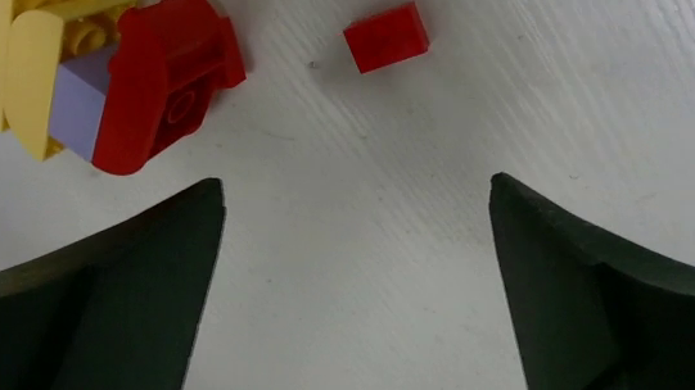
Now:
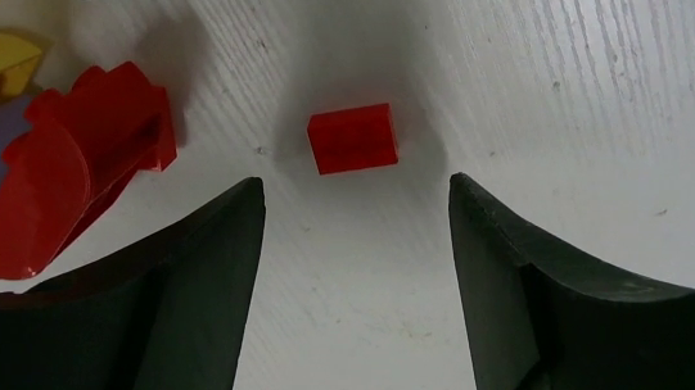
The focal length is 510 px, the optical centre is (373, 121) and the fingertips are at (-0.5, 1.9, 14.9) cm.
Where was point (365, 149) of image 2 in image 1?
[396, 43]
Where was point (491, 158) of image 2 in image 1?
[519, 40]
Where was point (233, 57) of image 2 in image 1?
out of view
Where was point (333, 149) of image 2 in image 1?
[369, 48]
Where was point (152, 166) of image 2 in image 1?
[226, 84]
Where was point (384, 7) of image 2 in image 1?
out of view
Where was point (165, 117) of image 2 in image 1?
[229, 40]
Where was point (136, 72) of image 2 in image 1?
[201, 0]
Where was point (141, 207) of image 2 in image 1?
[230, 134]
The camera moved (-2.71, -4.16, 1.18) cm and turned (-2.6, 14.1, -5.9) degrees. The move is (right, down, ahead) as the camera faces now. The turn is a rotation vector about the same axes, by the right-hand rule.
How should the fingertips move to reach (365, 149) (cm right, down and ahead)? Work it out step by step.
In image 1: (396, 43)
Lens distortion: small
With the camera's turn undone = (396, 43) rotated by (2.6, -14.1, 5.9) degrees = (278, 14)
Disparity in y = 14 - 149 = -135 px
Pixels from centre = 14 - 121 = -107 px
Depth = (focal length * move down - pixels from centre * move ahead) / disparity = (510 * (-4.16) - (-107) * 1.18) / (-135) = (-2121.6 - (-126.26)) / (-135) = -1995.34 / (-135) = 14.8 cm
Right of the camera = (x - centre x) * depth / focal length = (365 - 373) * 14.8 / 510 = -0.2 cm
Down from the camera = (y - centre y) * depth / focal length = (149 - 121) * 14.8 / 510 = 0.8 cm
From the fingertips = (right, down, depth) - fingertips = (-0.2, 0.8, 14.8) - (-0.5, 1.9, 14.9) = (0.3, -1.1, -0.1) cm
Is that point where the fingertips would close? maybe
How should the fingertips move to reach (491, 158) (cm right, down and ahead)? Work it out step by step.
In image 1: (519, 40)
Lens distortion: small
With the camera's turn undone = (519, 40) rotated by (2.6, -14.1, 5.9) degrees = (399, 28)
Disparity in y = 28 - 158 = -130 px
Pixels from centre = 28 - 121 = -93 px
Depth = (focal length * move down - pixels from centre * move ahead) / disparity = (510 * (-4.16) - (-93) * 1.18) / (-130) = (-2121.6 - (-109.74)) / (-130) = -2011.86 / (-130) = 15.5 cm
Right of the camera = (x - centre x) * depth / focal length = (491 - 373) * 15.5 / 510 = 3.6 cm
Down from the camera = (y - centre y) * depth / focal length = (158 - 121) * 15.5 / 510 = 1.1 cm
From the fingertips = (right, down, depth) - fingertips = (3.6, 1.1, 15.5) - (-0.5, 1.9, 14.9) = (4.1, -0.8, 0.6) cm
Is that point where the fingertips would close? maybe
